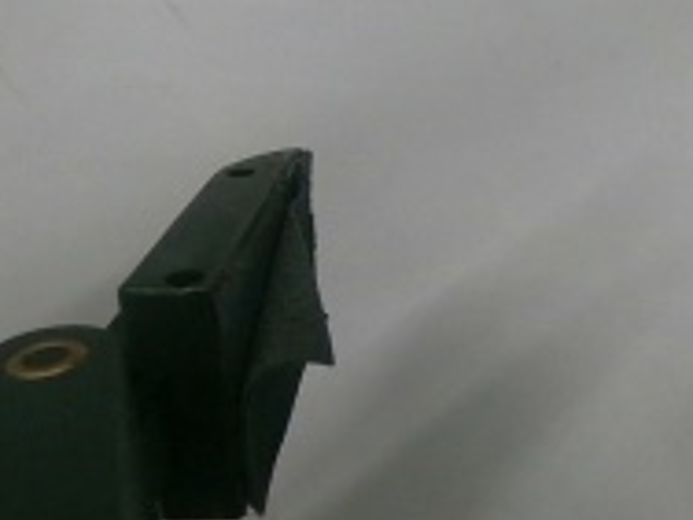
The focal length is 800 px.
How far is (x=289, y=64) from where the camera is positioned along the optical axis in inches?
5.79

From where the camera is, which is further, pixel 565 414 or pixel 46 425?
pixel 565 414

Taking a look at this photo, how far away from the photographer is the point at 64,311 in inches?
5.14

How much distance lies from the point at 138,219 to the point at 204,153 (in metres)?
0.016

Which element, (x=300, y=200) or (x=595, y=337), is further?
(x=595, y=337)

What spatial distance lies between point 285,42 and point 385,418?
7.0cm

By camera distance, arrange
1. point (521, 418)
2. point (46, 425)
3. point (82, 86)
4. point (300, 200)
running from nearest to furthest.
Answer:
point (46, 425) < point (300, 200) < point (521, 418) < point (82, 86)

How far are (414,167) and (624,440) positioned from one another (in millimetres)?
58

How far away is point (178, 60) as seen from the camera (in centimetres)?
14.7

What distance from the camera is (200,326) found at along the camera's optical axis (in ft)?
0.243

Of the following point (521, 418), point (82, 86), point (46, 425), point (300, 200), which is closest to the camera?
point (46, 425)

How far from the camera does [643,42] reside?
0.149 metres

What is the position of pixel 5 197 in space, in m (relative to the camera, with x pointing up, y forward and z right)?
(0.010, 0.137, -0.053)

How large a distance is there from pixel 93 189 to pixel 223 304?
7.1 centimetres

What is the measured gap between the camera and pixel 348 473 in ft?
0.397

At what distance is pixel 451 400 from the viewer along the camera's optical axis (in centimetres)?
12.5

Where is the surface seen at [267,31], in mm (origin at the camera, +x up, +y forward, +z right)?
(41, 150, -14)

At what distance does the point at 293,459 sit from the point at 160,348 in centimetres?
5.2

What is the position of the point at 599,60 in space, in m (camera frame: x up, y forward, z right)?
(0.038, 0.148, 0.048)

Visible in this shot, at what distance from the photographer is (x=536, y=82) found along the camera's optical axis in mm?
146

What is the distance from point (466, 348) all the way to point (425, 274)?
1.4 cm

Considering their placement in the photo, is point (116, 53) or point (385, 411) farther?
point (116, 53)

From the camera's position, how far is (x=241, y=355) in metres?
0.080
